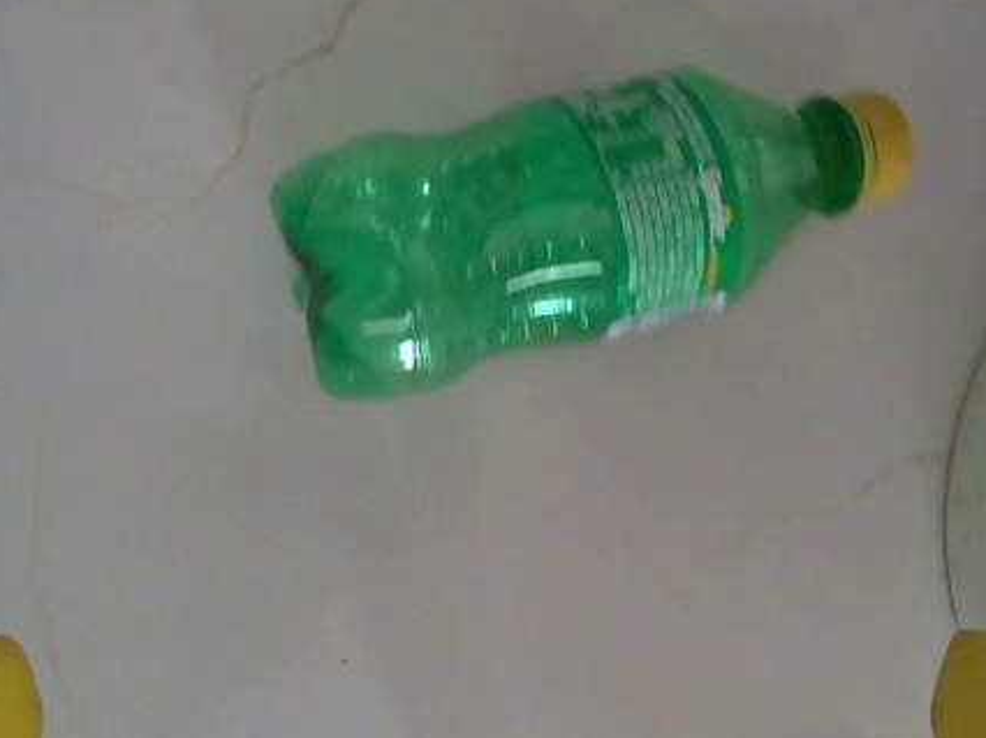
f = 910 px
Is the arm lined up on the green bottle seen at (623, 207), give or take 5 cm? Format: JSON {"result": true}
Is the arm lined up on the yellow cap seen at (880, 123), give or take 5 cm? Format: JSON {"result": false}
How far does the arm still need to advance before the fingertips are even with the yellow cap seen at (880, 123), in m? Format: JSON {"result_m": 0.160}
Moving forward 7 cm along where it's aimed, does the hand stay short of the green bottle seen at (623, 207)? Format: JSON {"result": true}
